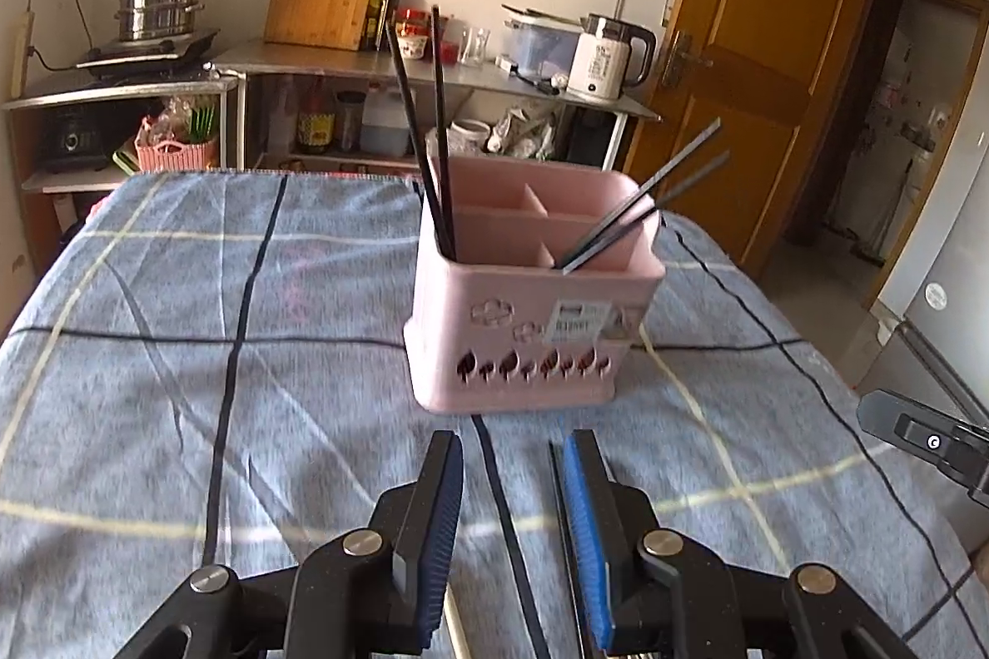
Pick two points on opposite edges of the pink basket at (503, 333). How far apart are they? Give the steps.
Real size ≈ 17.4 cm
Opposite edges: (523, 409), (548, 163)
Size in the image = sqrt((548 - 523)^2 + (409 - 163)^2) = 247 px
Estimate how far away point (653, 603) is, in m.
0.067
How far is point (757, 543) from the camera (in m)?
0.283
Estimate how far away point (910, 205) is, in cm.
301.8
